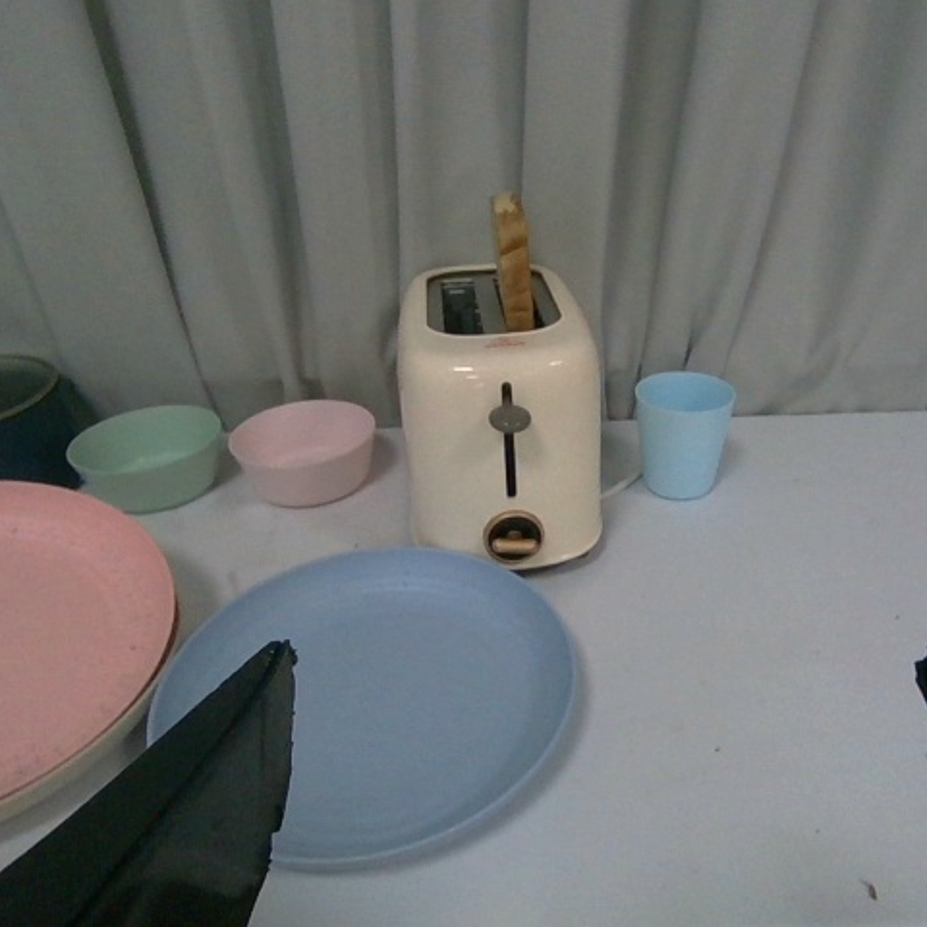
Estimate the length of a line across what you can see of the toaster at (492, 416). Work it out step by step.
Physical size ≈ 12.7 cm
Endpoints: (403, 418), (600, 415)
Size in the image = √((600 - 403)² + (418 - 415)²) = 197 px
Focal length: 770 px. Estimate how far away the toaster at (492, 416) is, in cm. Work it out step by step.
Depth = focal length · physical size / size in the image = 770 · 12.7 / 197 = 49.6 cm
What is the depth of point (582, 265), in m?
0.62
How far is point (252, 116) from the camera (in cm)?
56.5
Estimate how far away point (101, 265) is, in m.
0.62
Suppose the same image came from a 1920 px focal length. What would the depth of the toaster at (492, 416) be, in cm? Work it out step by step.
Depth = focal length · physical size / size in the image = 1920 · 12.7 / 197 = 123.8 cm
